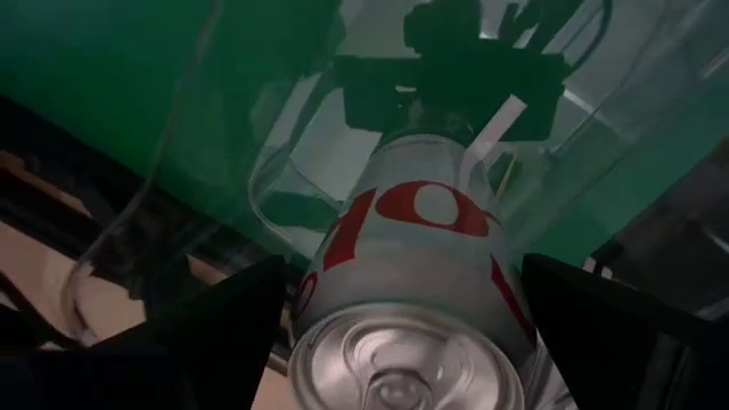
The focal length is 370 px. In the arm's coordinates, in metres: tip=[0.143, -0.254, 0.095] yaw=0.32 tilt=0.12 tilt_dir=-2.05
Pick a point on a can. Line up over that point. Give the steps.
Can: at (408, 288)
Where the gripper would land: (401, 272)
Offset right in the picture ≈ 0.001 m
Offset up in the picture ≈ 0.015 m, ignoring height (the point only appears below the landing spot because of the viewpoint)
Picture right, in the arm's axes = (cos(yaw), sin(yaw)) = (cos(0.32), sin(0.32)) = (0.949, 0.315)
Picture up, in the arm's axes = (-sin(yaw), cos(yaw)) = (-0.315, 0.949)
Move = offset right × picture right + offset up × picture up = 0.001 × (0.949, 0.315) + 0.015 × (-0.315, 0.949) = (-0.004, 0.015) m
Target = tip + move = (0.143, -0.254) + (-0.004, 0.015) = (0.139, -0.239) m
Distance to move = √((-0.004)² + 0.015²) = 0.016 m
Lined up before moving (within 0.02 m)? 0.016 < 0.02, so yes
